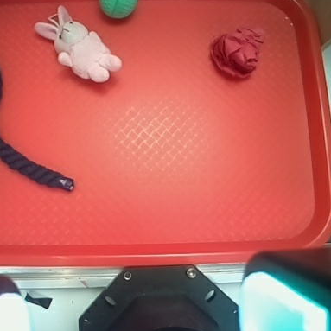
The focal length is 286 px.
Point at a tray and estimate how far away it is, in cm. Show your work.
Location: (136, 227)
Edge pixels: (132, 16), (132, 264)
Span in the image = 264 - 16 = 248 px
Physical span ≈ 25.3 cm
Depth = focal length * physical span / span in the image = 286 * 25.3 / 248 = 29.2 cm
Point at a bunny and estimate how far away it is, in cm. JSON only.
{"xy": [84, 49], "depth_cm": 26.5}
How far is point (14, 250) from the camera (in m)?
0.271
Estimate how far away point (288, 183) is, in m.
0.288
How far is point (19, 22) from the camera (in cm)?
29.2
